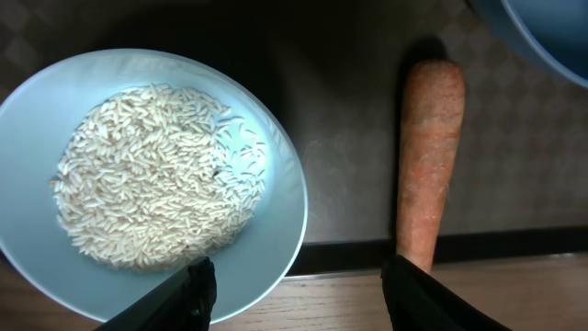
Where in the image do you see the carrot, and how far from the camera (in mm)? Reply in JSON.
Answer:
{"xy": [427, 156], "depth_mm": 142}

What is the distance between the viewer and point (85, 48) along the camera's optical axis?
135mm

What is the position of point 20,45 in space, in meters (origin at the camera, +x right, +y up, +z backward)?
(-0.123, 0.054, -0.132)

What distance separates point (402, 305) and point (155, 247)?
122 mm

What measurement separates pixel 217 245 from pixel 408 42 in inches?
5.72

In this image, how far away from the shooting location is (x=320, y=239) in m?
0.183

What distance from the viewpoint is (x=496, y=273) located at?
212mm

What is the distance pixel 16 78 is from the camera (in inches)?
5.35

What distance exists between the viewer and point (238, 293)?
13.9 centimetres

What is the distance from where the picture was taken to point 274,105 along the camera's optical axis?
0.500ft

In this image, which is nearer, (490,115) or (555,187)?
(490,115)

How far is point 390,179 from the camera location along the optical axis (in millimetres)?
174

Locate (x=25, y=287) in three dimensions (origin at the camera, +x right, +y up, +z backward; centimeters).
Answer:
(-15.9, -7.1, -17.3)

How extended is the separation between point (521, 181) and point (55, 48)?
0.263 meters

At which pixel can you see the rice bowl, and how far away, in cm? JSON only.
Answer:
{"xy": [287, 211], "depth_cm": 13.9}

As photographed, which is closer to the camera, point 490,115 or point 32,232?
point 32,232

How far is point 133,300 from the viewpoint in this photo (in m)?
0.138

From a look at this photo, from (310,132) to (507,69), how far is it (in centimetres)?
11.2

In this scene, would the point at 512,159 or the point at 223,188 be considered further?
the point at 512,159
